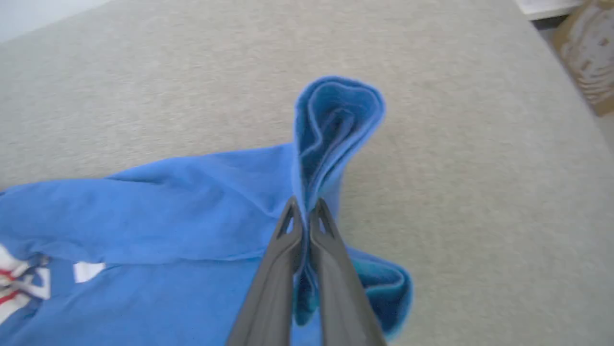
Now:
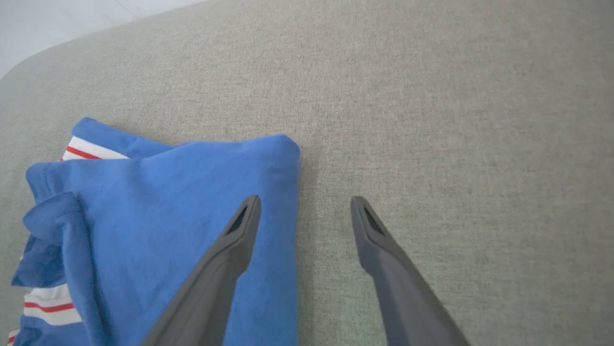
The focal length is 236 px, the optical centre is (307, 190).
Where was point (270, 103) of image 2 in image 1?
[92, 143]
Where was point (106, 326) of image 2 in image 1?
out of view
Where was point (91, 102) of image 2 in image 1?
out of view
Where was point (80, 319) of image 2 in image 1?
out of view
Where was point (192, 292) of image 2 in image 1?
on the gripper
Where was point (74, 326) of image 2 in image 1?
out of view
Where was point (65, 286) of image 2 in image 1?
out of view
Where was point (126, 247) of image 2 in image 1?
out of view
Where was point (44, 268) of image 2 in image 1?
out of view
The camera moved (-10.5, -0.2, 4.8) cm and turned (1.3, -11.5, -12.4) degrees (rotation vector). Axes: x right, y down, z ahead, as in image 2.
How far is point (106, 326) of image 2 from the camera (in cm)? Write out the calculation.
In image 1: out of view, so can't triangulate
Estimated depth ≈ 14.7 cm
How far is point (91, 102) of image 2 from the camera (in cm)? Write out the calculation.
In image 1: out of view, so can't triangulate
Estimated depth ≈ 25.7 cm
